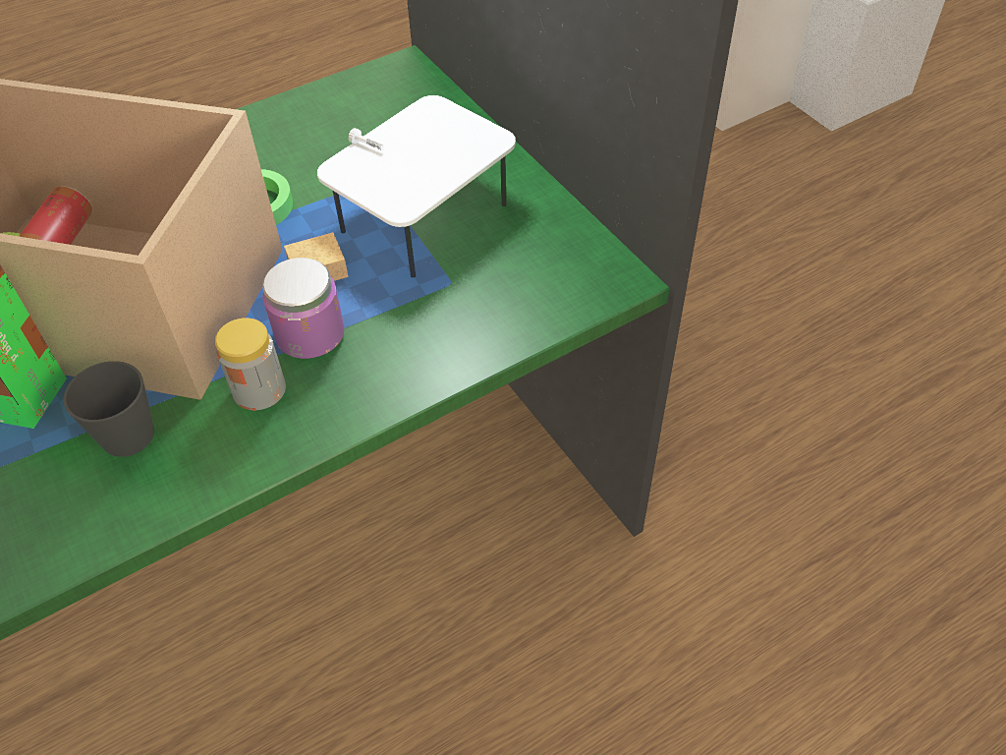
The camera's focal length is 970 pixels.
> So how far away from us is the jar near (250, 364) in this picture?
About 106.0cm.
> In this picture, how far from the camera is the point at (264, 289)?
About 111.4cm.
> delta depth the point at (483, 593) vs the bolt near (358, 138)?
About 39.4cm.
